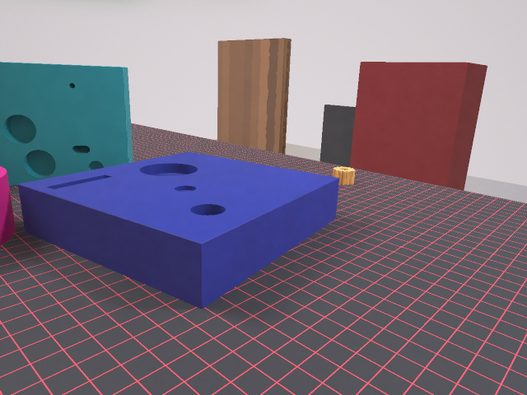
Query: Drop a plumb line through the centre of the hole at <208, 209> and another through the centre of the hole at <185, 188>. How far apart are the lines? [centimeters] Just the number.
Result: 5.4
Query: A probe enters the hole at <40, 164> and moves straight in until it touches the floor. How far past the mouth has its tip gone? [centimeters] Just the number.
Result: 1.4
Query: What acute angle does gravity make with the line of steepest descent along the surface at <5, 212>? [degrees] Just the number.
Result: 0
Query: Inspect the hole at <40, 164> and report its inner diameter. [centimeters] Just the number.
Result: 3.2
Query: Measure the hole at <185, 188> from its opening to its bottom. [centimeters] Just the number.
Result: 0.4
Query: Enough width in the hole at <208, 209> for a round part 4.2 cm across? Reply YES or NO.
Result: NO
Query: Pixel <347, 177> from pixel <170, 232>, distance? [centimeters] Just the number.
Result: 31.8
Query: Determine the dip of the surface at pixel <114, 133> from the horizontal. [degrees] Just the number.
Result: 90
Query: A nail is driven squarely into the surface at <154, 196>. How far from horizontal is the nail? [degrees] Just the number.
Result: 90
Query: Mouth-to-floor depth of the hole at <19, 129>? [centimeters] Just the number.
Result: 2.0
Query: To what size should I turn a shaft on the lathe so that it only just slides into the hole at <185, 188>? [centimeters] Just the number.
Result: 1.7
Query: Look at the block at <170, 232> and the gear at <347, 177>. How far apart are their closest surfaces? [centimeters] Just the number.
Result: 12.3
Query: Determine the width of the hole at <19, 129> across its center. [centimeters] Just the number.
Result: 3.1
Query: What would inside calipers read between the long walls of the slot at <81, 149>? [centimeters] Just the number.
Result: 0.9
